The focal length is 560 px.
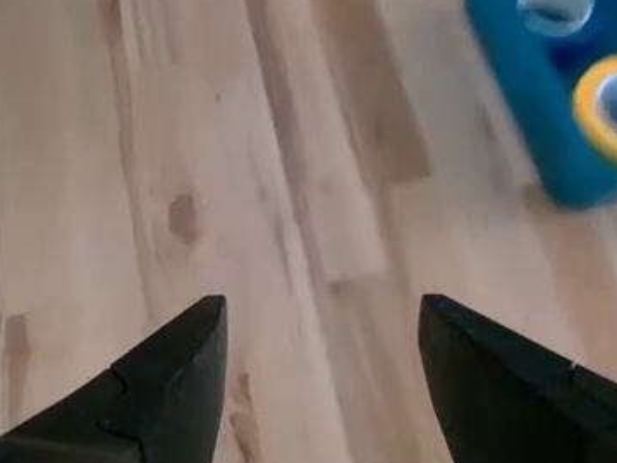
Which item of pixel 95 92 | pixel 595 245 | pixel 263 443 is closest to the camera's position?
pixel 263 443

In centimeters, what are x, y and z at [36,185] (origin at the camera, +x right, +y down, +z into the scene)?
(-17.2, -2.9, 34.3)

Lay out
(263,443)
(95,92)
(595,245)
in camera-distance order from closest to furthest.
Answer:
(263,443) → (595,245) → (95,92)

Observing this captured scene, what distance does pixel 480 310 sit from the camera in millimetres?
311

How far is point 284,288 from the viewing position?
318 mm

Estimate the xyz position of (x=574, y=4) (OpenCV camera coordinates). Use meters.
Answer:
(0.165, -0.141, 0.352)

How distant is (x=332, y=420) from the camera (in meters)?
0.294

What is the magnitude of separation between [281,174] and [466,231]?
11.4cm

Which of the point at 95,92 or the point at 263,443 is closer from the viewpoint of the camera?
the point at 263,443

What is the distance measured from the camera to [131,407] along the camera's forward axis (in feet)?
0.210

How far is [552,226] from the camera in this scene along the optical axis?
0.326 metres

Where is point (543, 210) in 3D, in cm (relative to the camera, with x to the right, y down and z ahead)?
(13.5, -1.2, 32.9)

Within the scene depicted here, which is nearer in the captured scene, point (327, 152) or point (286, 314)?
point (286, 314)

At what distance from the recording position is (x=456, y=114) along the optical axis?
353 mm

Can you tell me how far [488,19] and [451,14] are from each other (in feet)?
0.143

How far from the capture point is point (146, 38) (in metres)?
0.379

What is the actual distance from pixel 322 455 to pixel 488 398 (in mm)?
228

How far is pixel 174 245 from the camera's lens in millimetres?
328

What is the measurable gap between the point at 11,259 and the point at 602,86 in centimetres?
34.7

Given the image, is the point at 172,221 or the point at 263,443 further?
the point at 172,221

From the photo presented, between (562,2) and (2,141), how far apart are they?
37.1 cm

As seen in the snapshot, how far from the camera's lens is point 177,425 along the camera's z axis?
7.2cm
